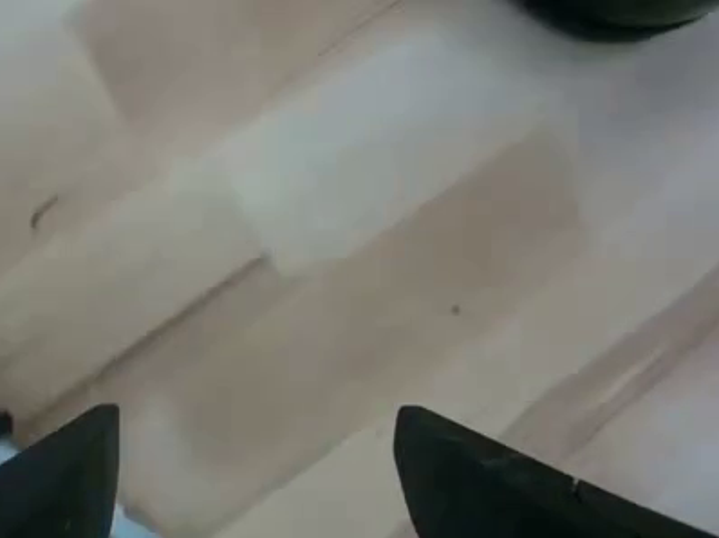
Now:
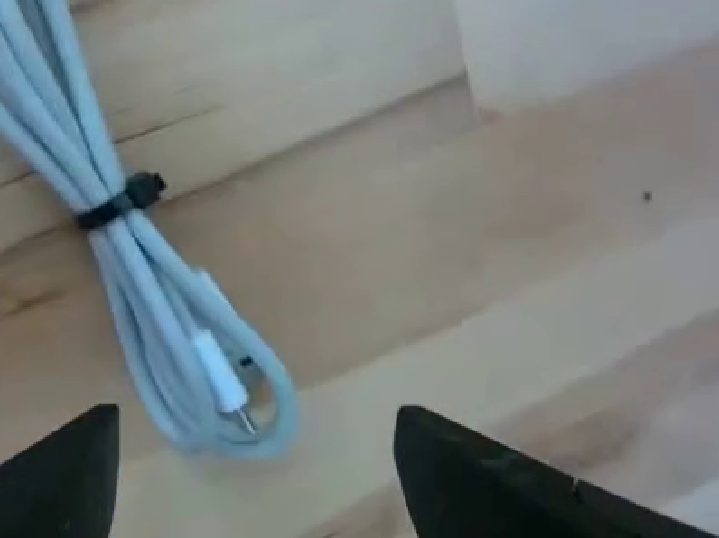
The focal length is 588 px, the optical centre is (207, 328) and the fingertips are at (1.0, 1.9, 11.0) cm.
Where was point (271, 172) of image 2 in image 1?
[118, 373]
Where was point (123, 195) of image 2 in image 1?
out of view
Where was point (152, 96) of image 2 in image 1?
out of view
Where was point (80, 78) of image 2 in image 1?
out of view
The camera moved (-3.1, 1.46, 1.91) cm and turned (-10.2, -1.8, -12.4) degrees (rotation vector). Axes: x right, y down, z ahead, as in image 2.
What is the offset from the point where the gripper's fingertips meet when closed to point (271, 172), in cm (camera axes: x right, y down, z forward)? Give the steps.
Match in image 1: (118, 373)
Lens distortion: small
Corrected for the turn = (118, 373) rotated by (10.2, 1.8, 12.4) degrees = (140, 251)
Disparity in x = 140 − 271 = -131 px
Pixels from centre = 140 − 207 = -67 px
Depth = (focal length × move right − pixels from centre × move ahead) / disparity = (588 × (-3.1) − (-67) × 1.91) / (-131) = (-1822.8 − (-127.97)) / (-131) = -1694.83 / (-131) = 12.9 cm
Right of the camera = (x − centre x) × depth / focal length = (271 − 207) × 12.9 / 588 = 1.4 cm
Down from the camera = (y − centre y) × depth / focal length = (172 − 328) × 12.9 / 588 = -3.4 cm
From the fingertips = (right, down, depth) − fingertips = (1.4, -3.4, 12.9) − (1.0, 1.9, 11.0) = (0.4, -5.3, 1.9) cm
Would the fingertips close on that exact spot? no
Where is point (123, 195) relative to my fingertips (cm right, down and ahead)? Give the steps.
Match in image 1: out of view, so can't triangulate
Depth by eye ≈ 11.1 cm
Right of the camera = (x − centre x) × depth / focal length = (123 − 207) × 11.1 / 588 = -1.6 cm
Down from the camera = (y − centre y) × depth / focal length = (195 − 328) × 11.1 / 588 = -2.5 cm
From the fingertips = (right, down, depth) − fingertips = (-1.6, -2.5, 11.1) − (1.0, 1.9, 11.0) = (-2.6, -4.4, 0.1) cm
Would the fingertips close on that exact spot? no
